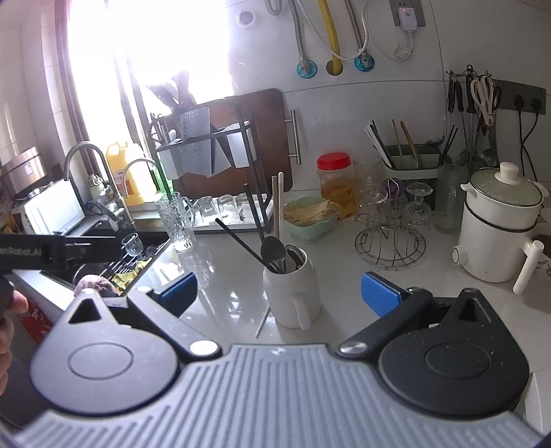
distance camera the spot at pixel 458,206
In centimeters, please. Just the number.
44.9
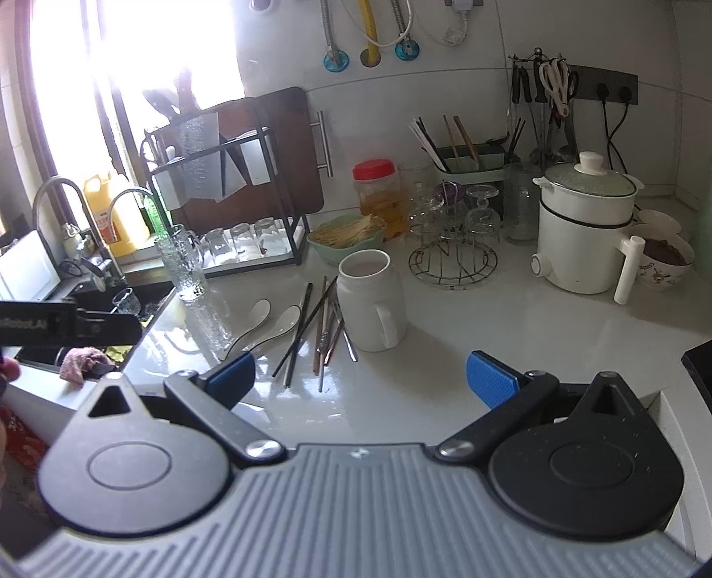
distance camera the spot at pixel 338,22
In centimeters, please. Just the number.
55.4
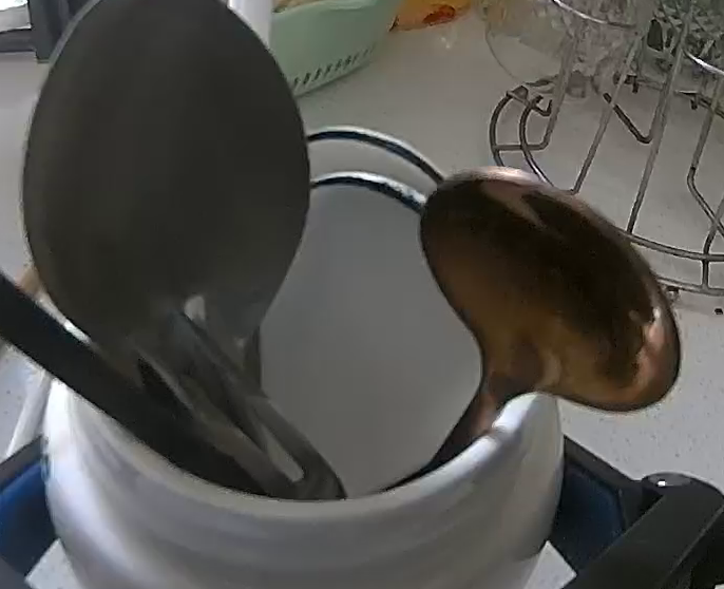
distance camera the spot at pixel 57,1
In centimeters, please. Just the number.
37.4
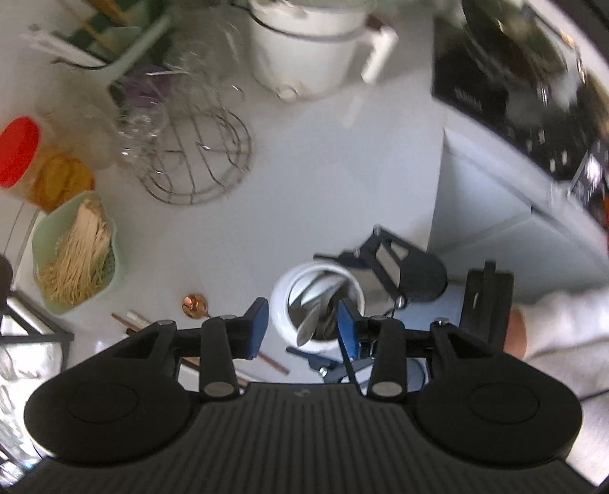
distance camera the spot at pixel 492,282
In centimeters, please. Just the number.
14.6
